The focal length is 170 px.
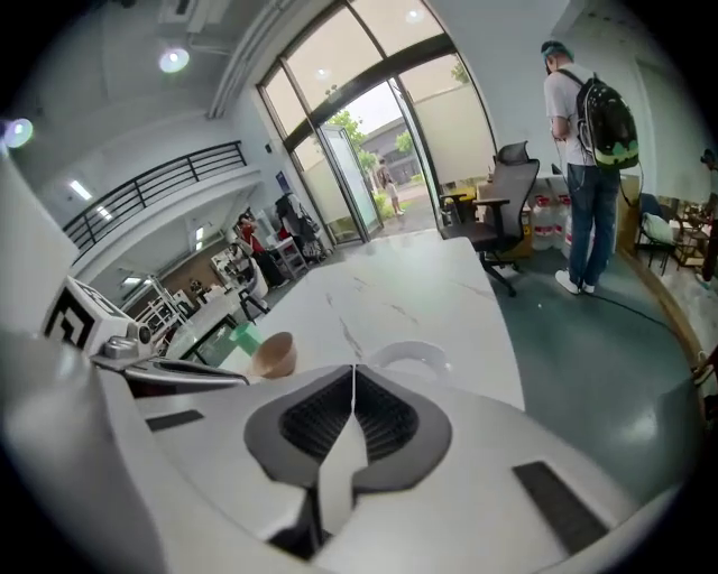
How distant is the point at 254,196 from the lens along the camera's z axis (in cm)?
400.2

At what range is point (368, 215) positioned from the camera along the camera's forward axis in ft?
11.305

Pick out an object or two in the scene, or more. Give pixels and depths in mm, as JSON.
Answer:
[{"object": "plate", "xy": [411, 357], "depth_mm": 251}]

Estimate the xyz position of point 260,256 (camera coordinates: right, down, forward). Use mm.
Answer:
(-1873, -513, 3042)

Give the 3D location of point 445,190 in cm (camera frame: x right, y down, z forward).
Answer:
(132.5, -137.1, 215.8)

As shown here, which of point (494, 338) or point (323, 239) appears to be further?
point (323, 239)

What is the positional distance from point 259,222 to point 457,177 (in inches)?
178.09

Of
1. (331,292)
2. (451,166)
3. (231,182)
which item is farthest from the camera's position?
(231,182)

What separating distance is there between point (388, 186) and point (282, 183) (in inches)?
91.03

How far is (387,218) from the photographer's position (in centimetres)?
365.6

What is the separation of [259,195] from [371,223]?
3.108m

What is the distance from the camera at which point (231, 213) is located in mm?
4800

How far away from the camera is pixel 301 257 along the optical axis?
10.680 feet

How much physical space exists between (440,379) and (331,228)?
4.040 meters

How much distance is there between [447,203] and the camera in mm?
1983

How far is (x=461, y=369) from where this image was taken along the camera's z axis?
0.653 ft

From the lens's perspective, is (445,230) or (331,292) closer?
(331,292)

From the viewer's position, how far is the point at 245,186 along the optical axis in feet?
10.643
